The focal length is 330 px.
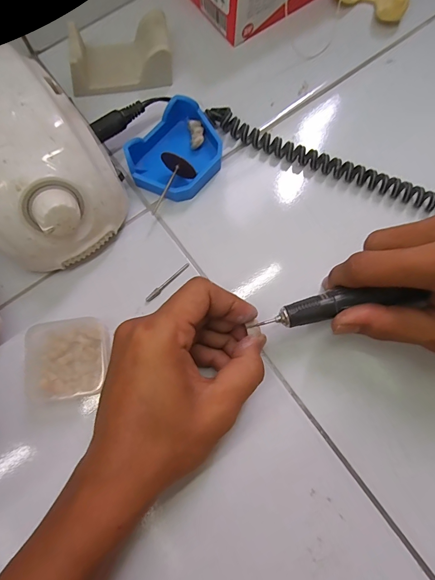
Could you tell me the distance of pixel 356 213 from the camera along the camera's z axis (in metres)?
0.279

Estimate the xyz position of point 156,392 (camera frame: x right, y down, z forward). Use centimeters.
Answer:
(-3.2, 5.4, 17.2)

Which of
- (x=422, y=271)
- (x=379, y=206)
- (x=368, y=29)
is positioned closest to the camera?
(x=422, y=271)

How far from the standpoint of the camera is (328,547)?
224 millimetres

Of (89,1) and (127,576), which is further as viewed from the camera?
(89,1)

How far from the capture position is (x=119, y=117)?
0.868 ft

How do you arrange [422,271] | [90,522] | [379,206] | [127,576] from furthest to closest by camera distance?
[379,206], [127,576], [422,271], [90,522]

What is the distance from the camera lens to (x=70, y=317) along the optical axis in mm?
247

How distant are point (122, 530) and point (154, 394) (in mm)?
74

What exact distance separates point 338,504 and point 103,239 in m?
0.256

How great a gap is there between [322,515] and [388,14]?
0.426 meters

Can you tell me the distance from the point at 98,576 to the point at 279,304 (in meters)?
0.208

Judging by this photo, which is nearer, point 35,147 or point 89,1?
point 35,147

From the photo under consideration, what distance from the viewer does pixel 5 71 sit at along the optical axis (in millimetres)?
210

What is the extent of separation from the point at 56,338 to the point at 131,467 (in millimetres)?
117

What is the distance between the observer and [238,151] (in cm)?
29.4

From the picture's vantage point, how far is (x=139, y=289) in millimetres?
264

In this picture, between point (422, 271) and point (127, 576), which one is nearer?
point (422, 271)

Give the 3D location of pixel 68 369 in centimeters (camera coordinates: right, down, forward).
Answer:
(-11.0, 5.9, 24.0)

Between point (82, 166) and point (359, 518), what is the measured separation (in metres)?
0.305

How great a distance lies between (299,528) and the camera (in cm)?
22.5

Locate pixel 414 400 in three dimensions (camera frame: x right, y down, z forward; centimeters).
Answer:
(14.5, 8.1, 24.6)

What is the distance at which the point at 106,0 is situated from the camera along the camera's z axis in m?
0.338
